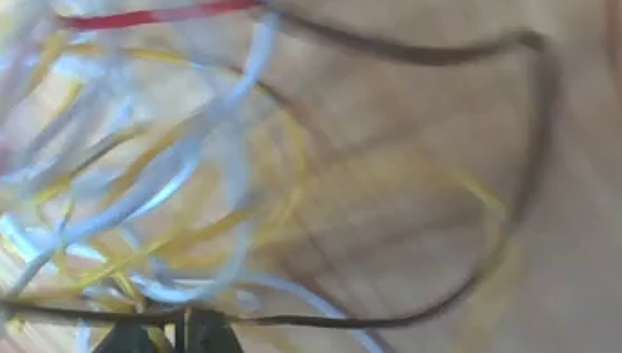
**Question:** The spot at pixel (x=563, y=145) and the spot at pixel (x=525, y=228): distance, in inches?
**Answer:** 0.6 inches

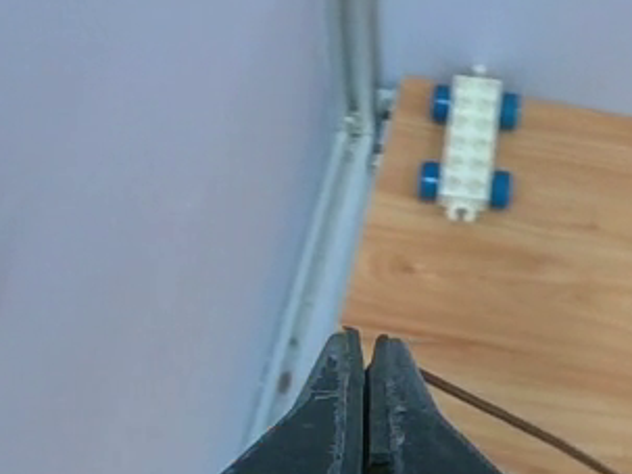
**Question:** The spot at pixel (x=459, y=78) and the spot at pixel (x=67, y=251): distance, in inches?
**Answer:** 16.0 inches

